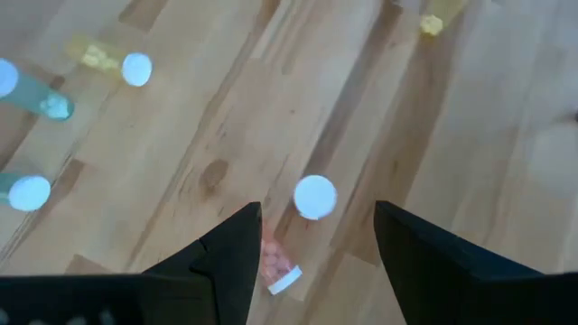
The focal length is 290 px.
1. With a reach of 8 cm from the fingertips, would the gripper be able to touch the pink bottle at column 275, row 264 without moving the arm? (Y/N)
N.
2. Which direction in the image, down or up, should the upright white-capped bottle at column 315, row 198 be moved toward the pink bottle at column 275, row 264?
Down.
